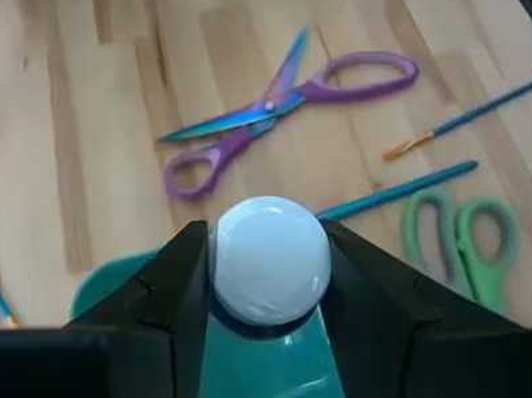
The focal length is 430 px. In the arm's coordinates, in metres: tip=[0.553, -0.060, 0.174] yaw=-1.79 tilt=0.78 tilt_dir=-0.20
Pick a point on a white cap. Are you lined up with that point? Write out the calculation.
White cap: pixel (269, 255)
Spot straight below the gripper: (264, 237)
Error right in the picture ≈ 0.000 m
Error up in the picture ≈ -0.009 m
Picture right, in the arm's axes = (cos(yaw), sin(yaw)) = (cos(-1.79), sin(-1.79)) = (-0.217, -0.976)
Picture up, in the arm's axes = (-sin(yaw), cos(yaw)) = (0.976, -0.217)
Move = error right × picture right + error up × picture up = 0.000 × (-0.217, -0.976) + (-0.009) × (0.976, -0.217) = (-0.009, 0.002) m
New position = tip + move = (0.553, -0.060) + (-0.009, 0.002) = (0.544, -0.058) m
Distance to move = √((-0.009)² + 0.002²) = 0.009 m
Lined up (within 0.02 m)? 0.009 < 0.02, so yes
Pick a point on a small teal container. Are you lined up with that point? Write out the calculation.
Small teal container: pixel (281, 369)
Spot straight below the gripper: (264, 237)
Error right in the picture ≈ 0.019 m
Error up in the picture ≈ -0.035 m
Picture right, in the arm's axes = (cos(yaw), sin(yaw)) = (cos(-1.79), sin(-1.79)) = (-0.217, -0.976)
Picture up, in the arm's axes = (-sin(yaw), cos(yaw)) = (0.976, -0.217)
Move = error right × picture right + error up × picture up = 0.019 × (-0.217, -0.976) + (-0.035) × (0.976, -0.217) = (-0.038, -0.011) m
New position = tip + move = (0.553, -0.060) + (-0.038, -0.011) = (0.515, -0.071) m
Distance to move = √((-0.038)² + (-0.011)²) = 0.040 m
Lined up (within 0.02 m)? 0.040 ≥ 0.02, so no
